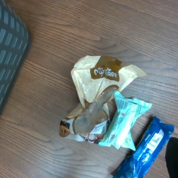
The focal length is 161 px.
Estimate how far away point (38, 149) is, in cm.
41.6
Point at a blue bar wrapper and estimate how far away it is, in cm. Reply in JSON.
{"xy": [145, 148], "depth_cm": 33.8}
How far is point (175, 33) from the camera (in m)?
0.36
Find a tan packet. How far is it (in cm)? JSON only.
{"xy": [101, 74], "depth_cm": 31.1}
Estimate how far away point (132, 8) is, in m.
0.37
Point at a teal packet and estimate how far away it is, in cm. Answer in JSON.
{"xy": [126, 121], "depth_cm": 32.5}
